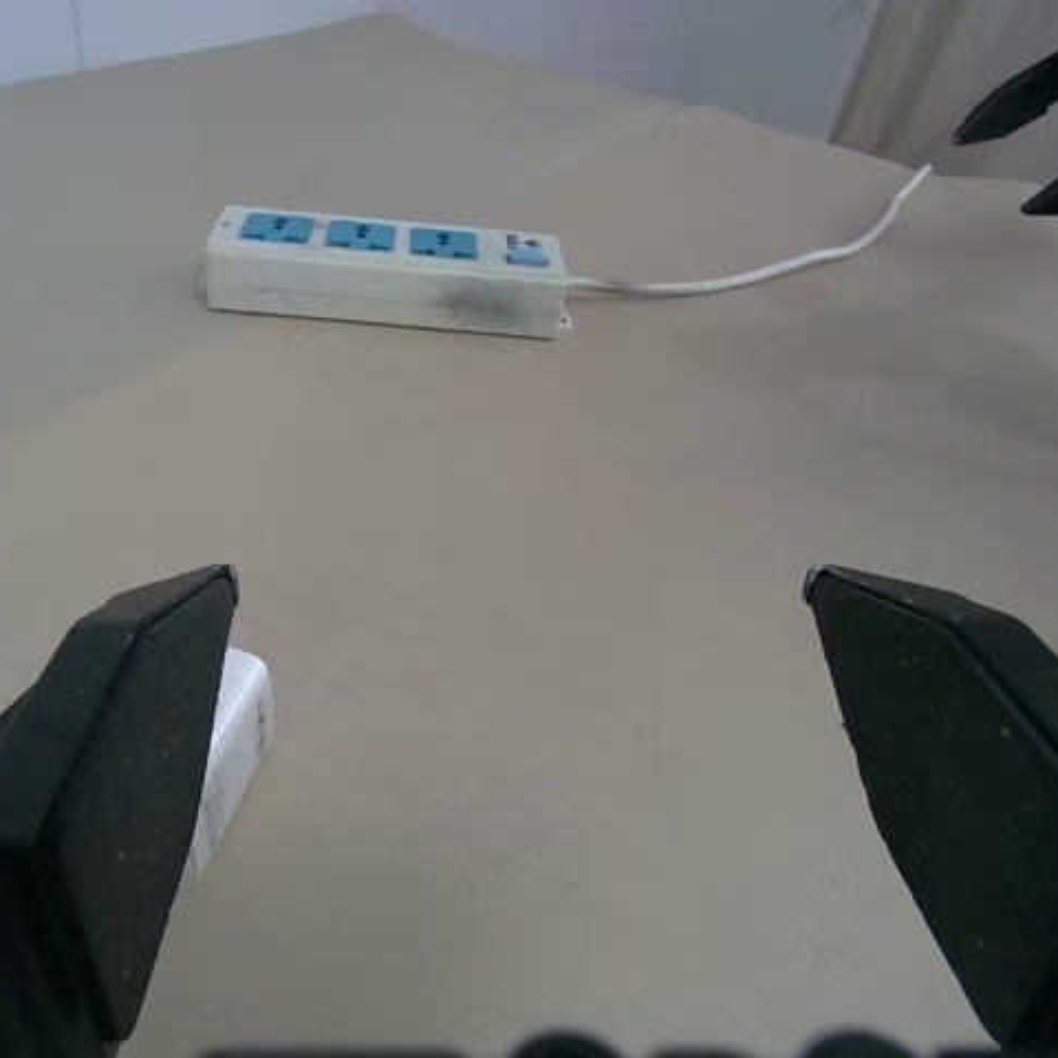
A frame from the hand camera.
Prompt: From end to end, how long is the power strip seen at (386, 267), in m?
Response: 0.168 m

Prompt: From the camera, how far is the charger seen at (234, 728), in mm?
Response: 204 mm

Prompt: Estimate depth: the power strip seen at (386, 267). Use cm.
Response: 40.1 cm

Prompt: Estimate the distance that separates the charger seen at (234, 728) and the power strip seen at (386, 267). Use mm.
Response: 260 mm

